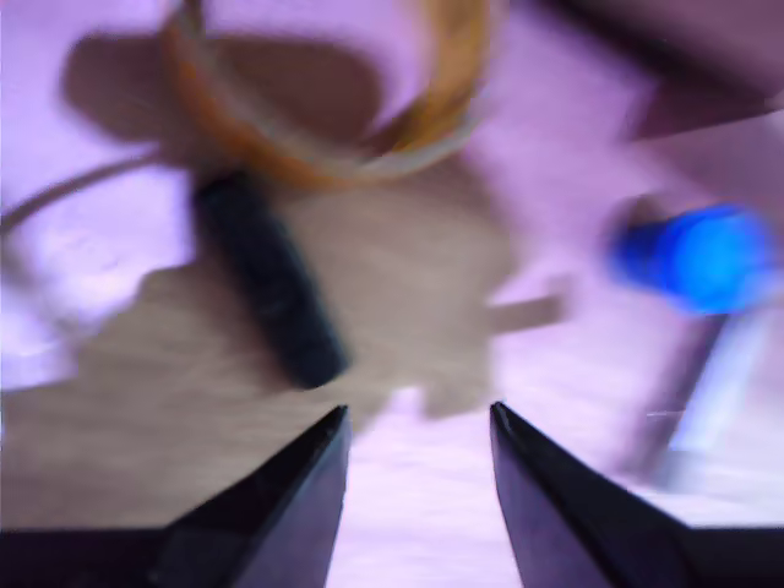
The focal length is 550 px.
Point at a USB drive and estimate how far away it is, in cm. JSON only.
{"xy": [270, 281], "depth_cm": 16.7}
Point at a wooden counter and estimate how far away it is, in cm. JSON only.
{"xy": [404, 490], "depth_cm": 20.3}
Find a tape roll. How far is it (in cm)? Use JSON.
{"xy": [332, 110], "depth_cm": 18.1}
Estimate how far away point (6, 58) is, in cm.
14.7
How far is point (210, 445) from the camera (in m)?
0.176
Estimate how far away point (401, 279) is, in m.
0.196
